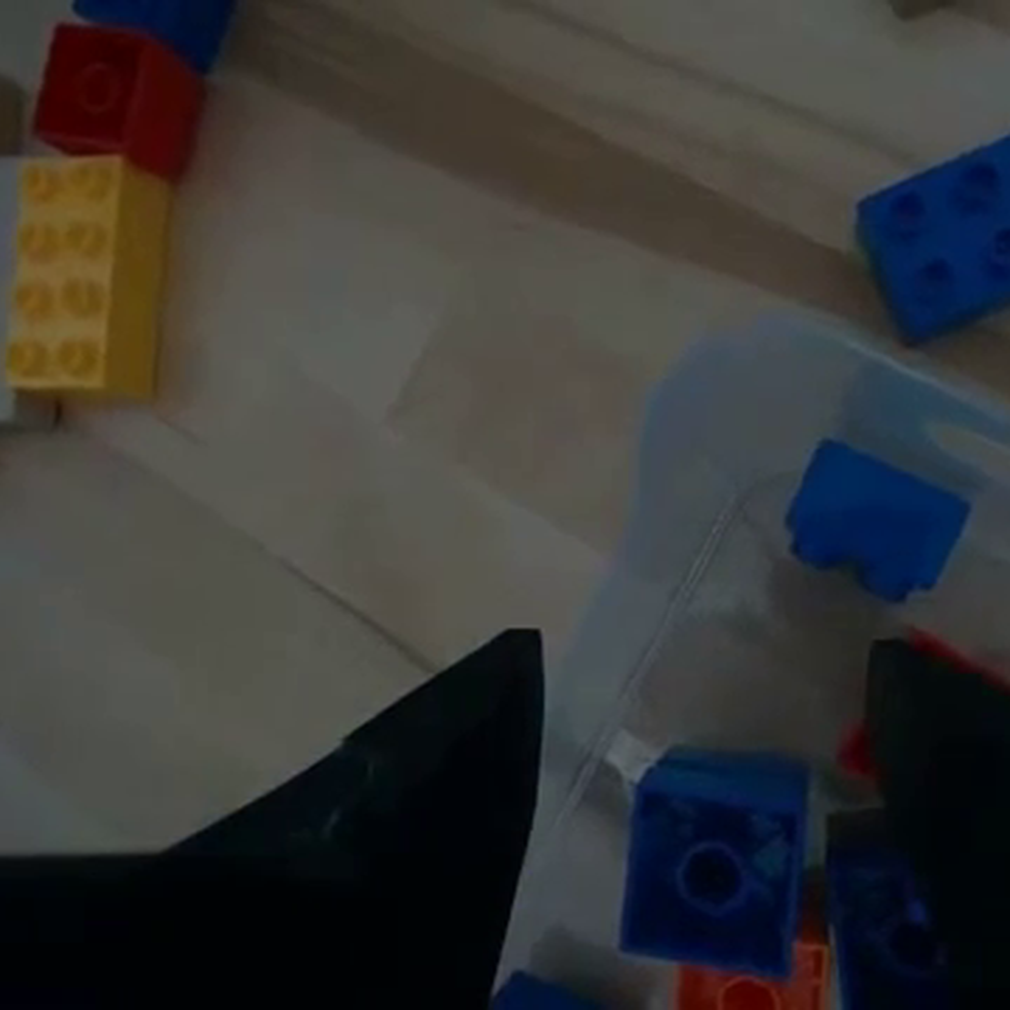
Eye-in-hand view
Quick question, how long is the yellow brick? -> 0.062m.
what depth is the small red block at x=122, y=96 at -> 0.240m.
